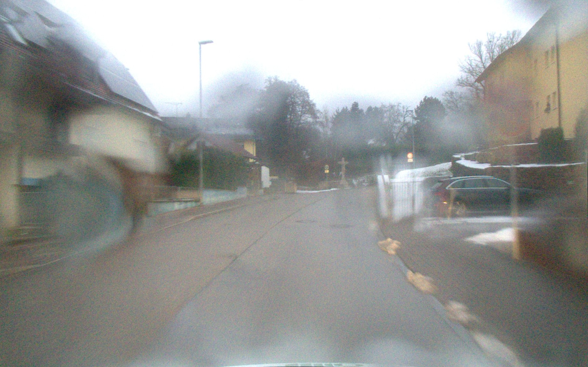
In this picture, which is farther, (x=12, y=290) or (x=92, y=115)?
(x=92, y=115)

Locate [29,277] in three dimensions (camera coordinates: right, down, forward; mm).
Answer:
(-4320, 1493, 7939)

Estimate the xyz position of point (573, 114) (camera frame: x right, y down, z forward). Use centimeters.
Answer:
(494, -113, 890)

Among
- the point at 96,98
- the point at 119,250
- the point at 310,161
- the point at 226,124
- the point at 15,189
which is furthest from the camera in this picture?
the point at 310,161

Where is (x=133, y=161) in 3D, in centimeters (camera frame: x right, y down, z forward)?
(-773, -83, 2309)

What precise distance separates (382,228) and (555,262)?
699 centimetres

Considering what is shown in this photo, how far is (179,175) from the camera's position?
25.4 meters

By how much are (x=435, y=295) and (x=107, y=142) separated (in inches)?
676

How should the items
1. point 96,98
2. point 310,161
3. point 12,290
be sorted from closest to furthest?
point 12,290, point 96,98, point 310,161

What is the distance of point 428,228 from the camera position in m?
14.3

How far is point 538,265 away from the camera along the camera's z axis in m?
8.64

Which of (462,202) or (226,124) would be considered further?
(226,124)

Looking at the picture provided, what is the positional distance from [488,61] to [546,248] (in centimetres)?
338

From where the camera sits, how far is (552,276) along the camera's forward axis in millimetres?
7193

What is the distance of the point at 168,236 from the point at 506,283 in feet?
29.8

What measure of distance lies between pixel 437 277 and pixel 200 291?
360 cm

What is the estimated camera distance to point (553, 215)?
15745mm

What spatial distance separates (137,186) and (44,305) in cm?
1679

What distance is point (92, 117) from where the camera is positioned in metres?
19.5

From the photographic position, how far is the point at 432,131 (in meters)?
52.5

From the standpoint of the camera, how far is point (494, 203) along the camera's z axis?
18407mm

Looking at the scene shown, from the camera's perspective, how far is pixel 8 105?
13050 mm

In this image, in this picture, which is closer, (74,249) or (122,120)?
(74,249)
